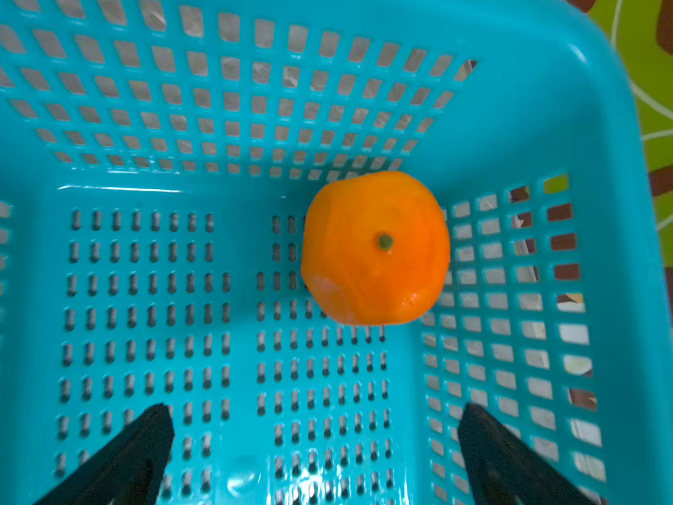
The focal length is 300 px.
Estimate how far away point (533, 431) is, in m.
0.119
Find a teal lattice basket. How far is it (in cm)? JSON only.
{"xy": [122, 132], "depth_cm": 12.5}
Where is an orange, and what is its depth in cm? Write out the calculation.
Position in the image: (376, 235)
Edge pixels: (302, 248), (449, 248)
Apparent span = 449 - 302 = 147 px
Real span ≈ 6.9 cm
Depth = focal length × real span / apparent span = 300 × 6.9 / 147 = 14.1 cm
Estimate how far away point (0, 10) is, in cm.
8.2
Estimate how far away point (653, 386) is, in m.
0.091
